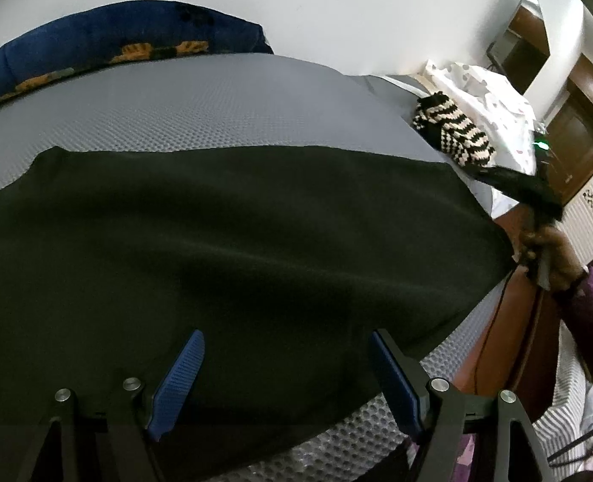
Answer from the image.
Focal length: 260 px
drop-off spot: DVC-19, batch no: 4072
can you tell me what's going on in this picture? a gripper with blue-padded fingers is over a black cloth spread on a grey textured mattress, while a hand on the right holds another dark device by the cloth's corner.
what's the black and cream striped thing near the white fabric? it looks like a bundled-up piece of knitted or woven fabric with black and cream stripes.
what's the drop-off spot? DVC-19
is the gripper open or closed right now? it's open
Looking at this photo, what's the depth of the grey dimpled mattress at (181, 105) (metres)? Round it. 0.25 meters
